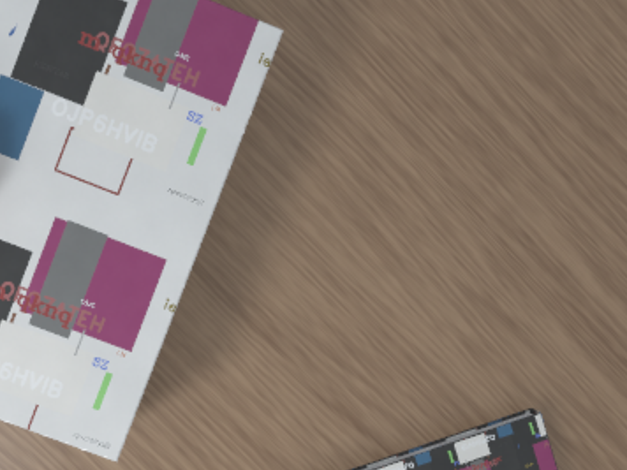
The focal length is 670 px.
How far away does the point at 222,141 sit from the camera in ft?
1.03

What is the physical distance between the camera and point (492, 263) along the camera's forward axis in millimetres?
424

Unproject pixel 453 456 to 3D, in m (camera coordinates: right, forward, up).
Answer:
(0.081, 0.402, -0.131)

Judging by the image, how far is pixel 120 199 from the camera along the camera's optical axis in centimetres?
30.3

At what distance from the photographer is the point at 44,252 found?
295 millimetres

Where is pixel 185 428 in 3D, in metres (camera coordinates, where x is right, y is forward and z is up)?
(-0.075, 0.382, -0.115)

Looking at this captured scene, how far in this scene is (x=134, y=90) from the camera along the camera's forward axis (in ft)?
1.01

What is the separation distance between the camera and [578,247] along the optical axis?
0.43 metres

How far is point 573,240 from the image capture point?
17.12 inches

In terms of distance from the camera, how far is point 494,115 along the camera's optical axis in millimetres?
428
